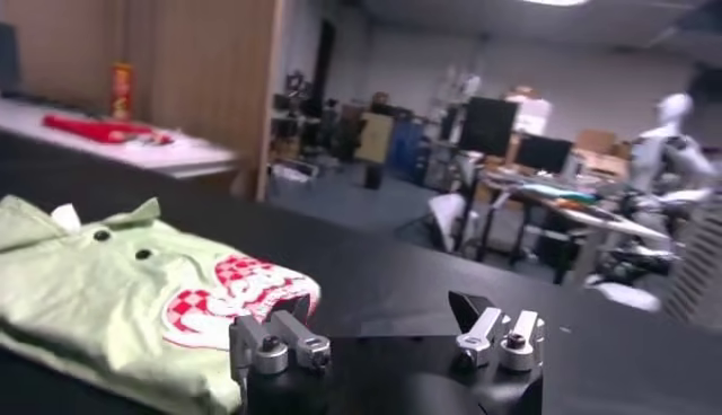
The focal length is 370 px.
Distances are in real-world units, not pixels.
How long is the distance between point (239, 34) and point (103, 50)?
0.63m

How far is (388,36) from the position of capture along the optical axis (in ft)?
21.18

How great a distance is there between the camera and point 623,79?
605.2cm

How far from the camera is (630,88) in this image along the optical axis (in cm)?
606.5

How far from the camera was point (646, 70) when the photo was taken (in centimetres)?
594.4

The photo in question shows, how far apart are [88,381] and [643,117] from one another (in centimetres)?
781.0

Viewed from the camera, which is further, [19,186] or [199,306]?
[19,186]

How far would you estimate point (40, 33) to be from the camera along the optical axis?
53.70 inches

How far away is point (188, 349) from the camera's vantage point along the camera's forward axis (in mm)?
250

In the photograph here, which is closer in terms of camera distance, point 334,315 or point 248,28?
point 334,315

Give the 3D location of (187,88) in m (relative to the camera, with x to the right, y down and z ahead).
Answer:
(-0.753, -0.539, 1.586)

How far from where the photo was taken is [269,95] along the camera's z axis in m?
1.58

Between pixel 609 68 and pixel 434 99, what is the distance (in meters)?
2.86

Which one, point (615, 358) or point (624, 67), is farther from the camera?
point (624, 67)

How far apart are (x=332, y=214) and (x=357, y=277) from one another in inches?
121.86

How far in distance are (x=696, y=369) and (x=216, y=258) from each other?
57.6cm

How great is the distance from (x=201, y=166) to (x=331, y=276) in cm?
73.6

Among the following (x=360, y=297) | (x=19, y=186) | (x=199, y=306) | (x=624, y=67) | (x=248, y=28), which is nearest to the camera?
(x=199, y=306)

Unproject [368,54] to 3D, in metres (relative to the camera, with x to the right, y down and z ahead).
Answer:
(0.090, -2.834, 6.593)

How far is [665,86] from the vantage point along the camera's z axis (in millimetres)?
5945

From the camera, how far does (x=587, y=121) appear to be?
20.694ft

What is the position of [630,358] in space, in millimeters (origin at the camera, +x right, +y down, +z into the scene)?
(319, 172, 439)

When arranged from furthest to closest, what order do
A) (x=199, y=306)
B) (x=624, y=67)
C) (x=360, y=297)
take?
(x=624, y=67)
(x=360, y=297)
(x=199, y=306)
